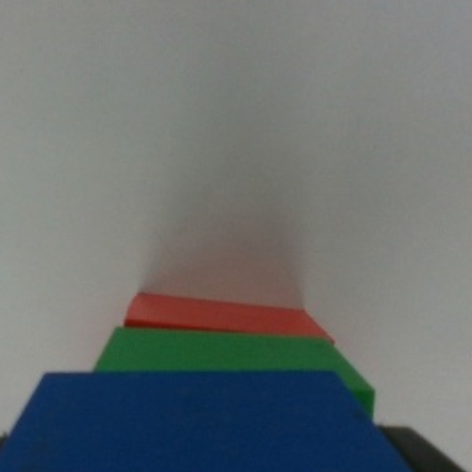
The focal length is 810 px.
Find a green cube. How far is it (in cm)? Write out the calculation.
Pixel: (146, 349)
Edge pixels: (109, 338), (363, 379)
Apparent size = sqrt((363 - 109)^2 + (379 - 338)^2) = 257 px
Actual size ≈ 6.3 cm
Distance from the camera = focal length * actual size / apparent size = 810 * 6.3 / 257 = 19.9 cm
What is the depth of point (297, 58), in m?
0.226
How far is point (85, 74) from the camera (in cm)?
22.5
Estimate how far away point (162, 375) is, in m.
0.143
